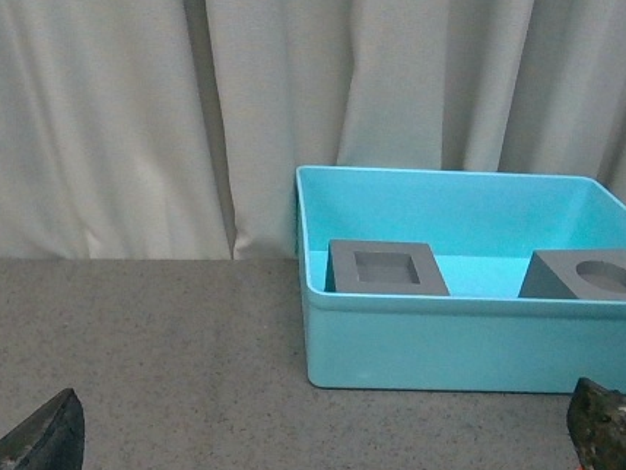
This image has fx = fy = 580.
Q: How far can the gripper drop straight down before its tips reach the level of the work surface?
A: 10.2 inches
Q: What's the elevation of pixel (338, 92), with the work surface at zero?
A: 7.1 inches
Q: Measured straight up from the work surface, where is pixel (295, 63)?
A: 8.3 inches
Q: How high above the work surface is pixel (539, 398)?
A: 0.0 inches
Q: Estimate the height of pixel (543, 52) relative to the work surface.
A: 8.7 inches
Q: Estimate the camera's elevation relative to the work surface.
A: 13.1 inches
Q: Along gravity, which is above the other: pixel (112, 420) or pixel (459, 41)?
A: pixel (459, 41)
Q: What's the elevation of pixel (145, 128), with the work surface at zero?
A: 5.7 inches
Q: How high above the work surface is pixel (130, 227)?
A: 1.5 inches
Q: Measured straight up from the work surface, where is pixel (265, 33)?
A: 9.4 inches
